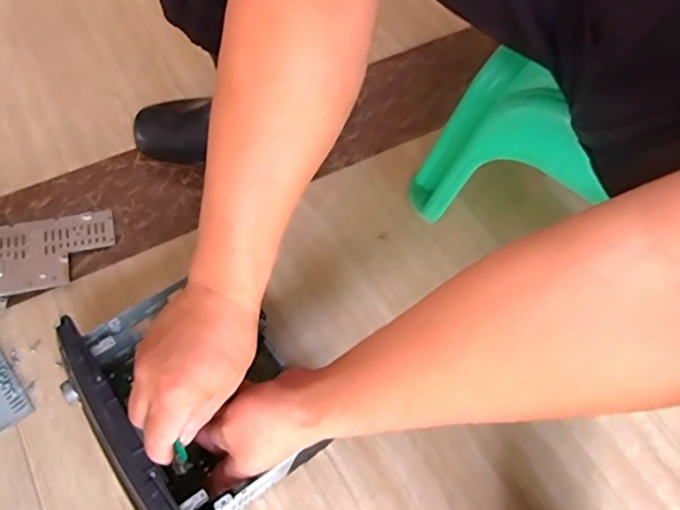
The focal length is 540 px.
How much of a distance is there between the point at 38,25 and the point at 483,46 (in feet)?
2.229

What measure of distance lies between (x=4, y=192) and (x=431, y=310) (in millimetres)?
554

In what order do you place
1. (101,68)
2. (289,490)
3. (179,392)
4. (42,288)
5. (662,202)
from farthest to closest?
1. (101,68)
2. (42,288)
3. (289,490)
4. (179,392)
5. (662,202)

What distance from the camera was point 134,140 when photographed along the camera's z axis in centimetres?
67.0

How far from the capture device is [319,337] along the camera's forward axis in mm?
583

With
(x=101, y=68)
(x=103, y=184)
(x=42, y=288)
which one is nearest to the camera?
(x=42, y=288)

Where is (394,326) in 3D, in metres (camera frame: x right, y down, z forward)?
(0.034, 0.046, 0.355)

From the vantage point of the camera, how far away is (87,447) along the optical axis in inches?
19.26

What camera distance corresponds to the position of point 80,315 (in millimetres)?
554

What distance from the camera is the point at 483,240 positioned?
651mm

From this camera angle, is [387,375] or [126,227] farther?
[126,227]

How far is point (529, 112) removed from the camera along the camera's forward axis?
0.508 metres

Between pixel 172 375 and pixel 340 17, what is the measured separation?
0.243 m

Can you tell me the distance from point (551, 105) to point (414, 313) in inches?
9.99

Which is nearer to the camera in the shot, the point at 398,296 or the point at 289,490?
the point at 289,490

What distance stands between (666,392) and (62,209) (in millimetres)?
604

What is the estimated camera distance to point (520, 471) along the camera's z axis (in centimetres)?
55.5

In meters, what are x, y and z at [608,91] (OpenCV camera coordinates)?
(0.176, -0.109, 0.388)

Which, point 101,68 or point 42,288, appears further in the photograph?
point 101,68

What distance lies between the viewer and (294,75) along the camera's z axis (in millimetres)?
326

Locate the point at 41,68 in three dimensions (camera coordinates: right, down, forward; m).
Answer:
(-0.436, -0.273, 0.741)

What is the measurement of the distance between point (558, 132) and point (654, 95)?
13.4 cm

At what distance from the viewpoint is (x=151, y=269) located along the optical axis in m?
0.594
